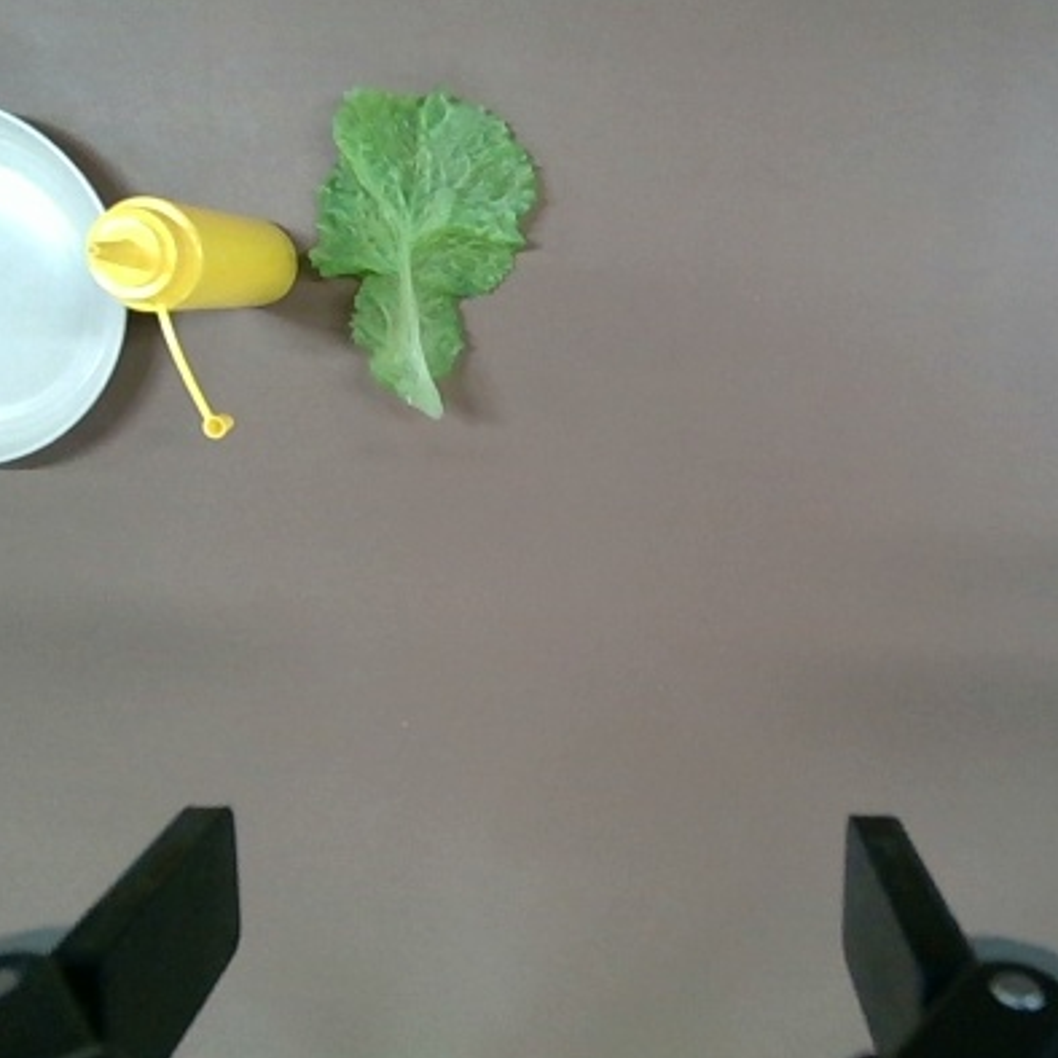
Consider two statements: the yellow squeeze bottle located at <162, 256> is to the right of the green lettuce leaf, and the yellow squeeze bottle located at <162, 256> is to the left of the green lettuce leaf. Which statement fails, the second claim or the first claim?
The first claim.
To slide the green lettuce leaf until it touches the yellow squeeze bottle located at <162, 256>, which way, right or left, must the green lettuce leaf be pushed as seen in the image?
Left.
